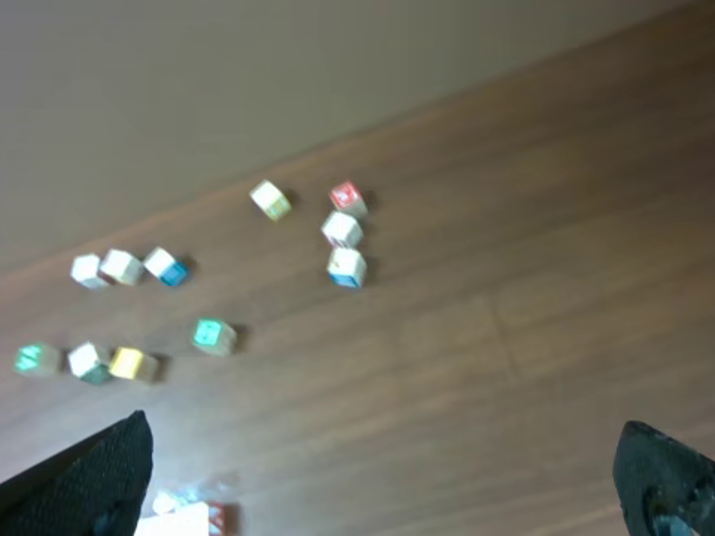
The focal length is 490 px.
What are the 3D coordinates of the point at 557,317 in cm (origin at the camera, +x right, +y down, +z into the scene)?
(19.9, 5.0, 46.8)

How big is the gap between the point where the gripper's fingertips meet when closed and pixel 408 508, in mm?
375

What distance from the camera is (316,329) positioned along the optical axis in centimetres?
53.4

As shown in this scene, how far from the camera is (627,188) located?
0.52m

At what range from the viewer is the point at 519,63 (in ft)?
2.10

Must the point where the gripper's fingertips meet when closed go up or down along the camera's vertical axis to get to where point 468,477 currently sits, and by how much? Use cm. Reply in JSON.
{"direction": "down", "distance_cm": 15.0}

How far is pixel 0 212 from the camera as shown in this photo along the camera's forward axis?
630 mm

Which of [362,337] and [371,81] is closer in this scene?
[362,337]

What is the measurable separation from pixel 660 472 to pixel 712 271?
0.48 meters

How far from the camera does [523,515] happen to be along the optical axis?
396 millimetres

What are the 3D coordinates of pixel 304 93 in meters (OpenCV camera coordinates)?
(-0.064, -0.216, 0.600)

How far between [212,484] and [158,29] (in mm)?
458

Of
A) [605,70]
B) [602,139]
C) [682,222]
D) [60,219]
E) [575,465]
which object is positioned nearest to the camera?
[575,465]

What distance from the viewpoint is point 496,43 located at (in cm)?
60.8

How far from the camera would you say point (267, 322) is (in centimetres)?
55.6

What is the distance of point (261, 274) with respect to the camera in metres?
0.59

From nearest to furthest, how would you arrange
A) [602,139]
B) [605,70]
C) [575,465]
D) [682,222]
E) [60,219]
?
[575,465], [682,222], [602,139], [605,70], [60,219]

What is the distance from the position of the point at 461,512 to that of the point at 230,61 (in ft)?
1.69

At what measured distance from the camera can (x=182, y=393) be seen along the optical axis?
0.54 metres

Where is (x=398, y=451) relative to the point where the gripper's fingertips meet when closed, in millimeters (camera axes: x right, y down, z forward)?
(34, 137, 353)

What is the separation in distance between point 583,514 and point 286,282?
0.38m

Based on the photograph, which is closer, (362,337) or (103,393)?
(362,337)

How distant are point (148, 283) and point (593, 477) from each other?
54.6cm

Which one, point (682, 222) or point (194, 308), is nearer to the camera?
point (682, 222)

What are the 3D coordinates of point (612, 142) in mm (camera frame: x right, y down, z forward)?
(301, -148, 550)

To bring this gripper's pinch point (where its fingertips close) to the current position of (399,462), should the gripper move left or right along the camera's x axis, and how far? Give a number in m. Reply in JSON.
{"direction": "right", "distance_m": 0.035}

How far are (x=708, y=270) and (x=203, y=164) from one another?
23.53 inches
